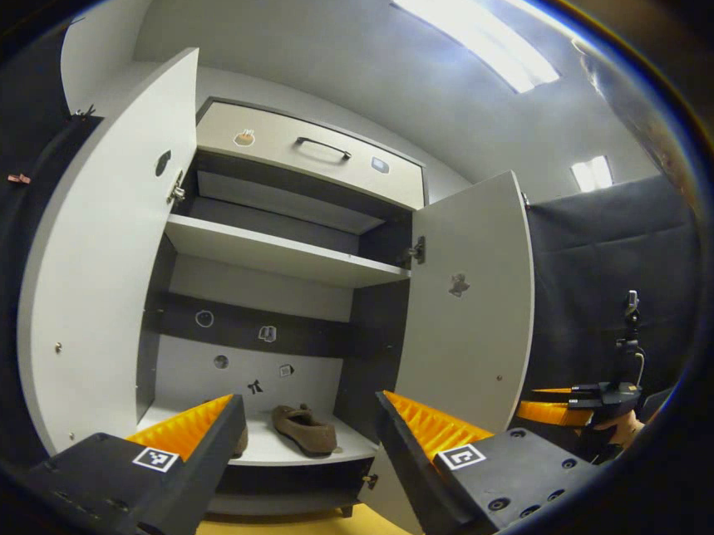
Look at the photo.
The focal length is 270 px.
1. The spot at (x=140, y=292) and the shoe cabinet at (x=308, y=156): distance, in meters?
0.417
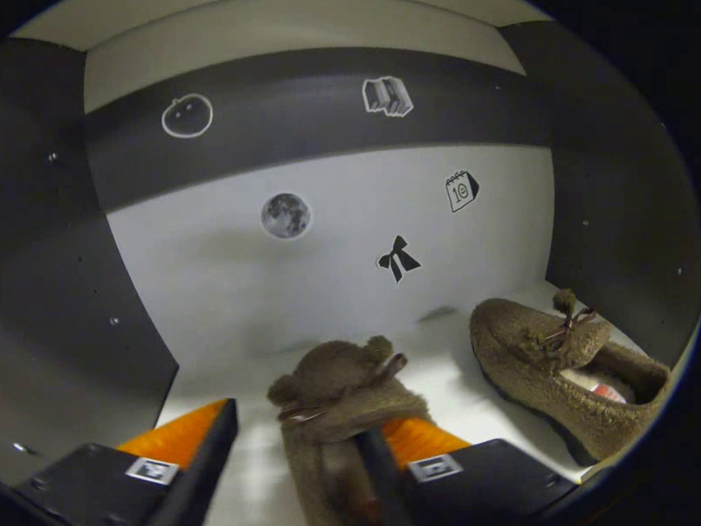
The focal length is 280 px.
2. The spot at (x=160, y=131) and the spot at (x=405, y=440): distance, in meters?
0.261
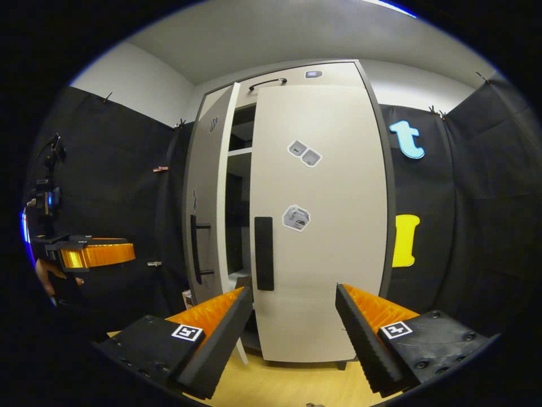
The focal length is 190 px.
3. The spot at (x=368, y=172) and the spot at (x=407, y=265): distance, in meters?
0.771
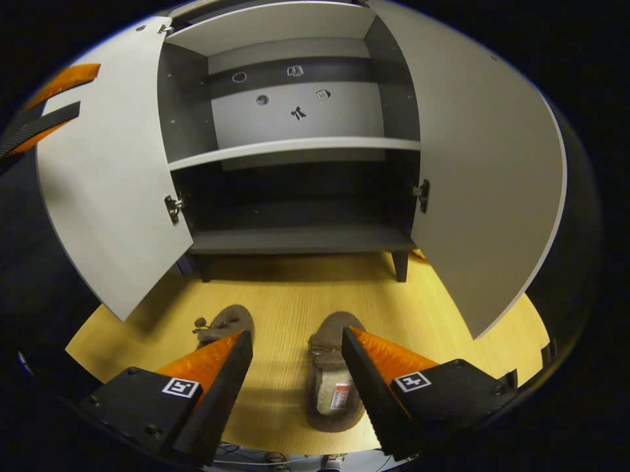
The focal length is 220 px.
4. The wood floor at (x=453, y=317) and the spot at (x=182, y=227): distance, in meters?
0.585
